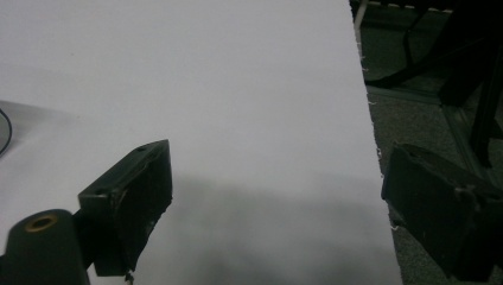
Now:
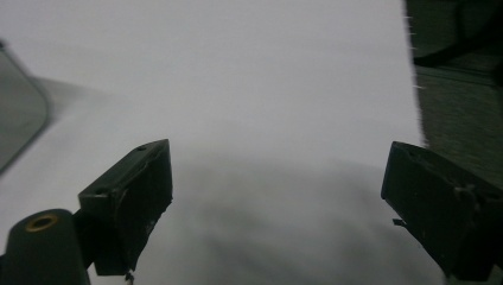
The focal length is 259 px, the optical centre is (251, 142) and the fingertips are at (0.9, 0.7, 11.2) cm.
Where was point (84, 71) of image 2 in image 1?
[49, 93]
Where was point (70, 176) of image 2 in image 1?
[34, 199]
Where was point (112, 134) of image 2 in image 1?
[80, 155]
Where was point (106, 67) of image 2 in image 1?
[73, 88]
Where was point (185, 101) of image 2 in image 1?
[159, 120]
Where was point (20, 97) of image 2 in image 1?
out of view
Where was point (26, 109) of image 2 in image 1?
out of view
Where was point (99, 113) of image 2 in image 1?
[66, 134]
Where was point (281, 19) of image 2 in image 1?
[248, 45]
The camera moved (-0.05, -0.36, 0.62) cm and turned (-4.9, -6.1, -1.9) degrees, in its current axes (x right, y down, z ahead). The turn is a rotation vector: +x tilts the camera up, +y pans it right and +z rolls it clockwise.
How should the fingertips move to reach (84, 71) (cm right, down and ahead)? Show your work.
Match in image 1: (49, 93)
Lens distortion: small
Without the rotation = (49, 93) rotated by (4.9, 6.1, 1.9) degrees = (89, 68)
Shift in x = 89 - 84 = 5 px, too small to triangulate
Estimated depth ~ 18.1 cm
Right of the camera = (x - centre x) * depth / focal length = (84 - 251) * 18.1 / 259 = -11.7 cm
Down from the camera = (y - centre y) * depth / focal length = (71 - 142) * 18.1 / 259 = -5.0 cm
Offset = (right, down, depth) - fingertips = (-11.7, -5.0, 18.1) - (0.9, 0.7, 11.2) = (-12.6, -5.7, 6.9) cm
Between the fingers? no
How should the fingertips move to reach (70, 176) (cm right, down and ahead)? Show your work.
Match in image 1: (34, 199)
Lens distortion: small
Without the rotation = (34, 199) rotated by (4.9, 6.1, 1.9) degrees = (78, 167)
Shift in y = 167 - 176 = -9 px, too small to triangulate
Estimated depth ~ 13.2 cm
Right of the camera = (x - centre x) * depth / focal length = (70 - 251) * 13.2 / 259 = -9.2 cm
Down from the camera = (y - centre y) * depth / focal length = (176 - 142) * 13.2 / 259 = 1.7 cm
Offset = (right, down, depth) - fingertips = (-9.2, 1.7, 13.2) - (0.9, 0.7, 11.2) = (-10.1, 1.0, 2.0) cm
Between the fingers? no
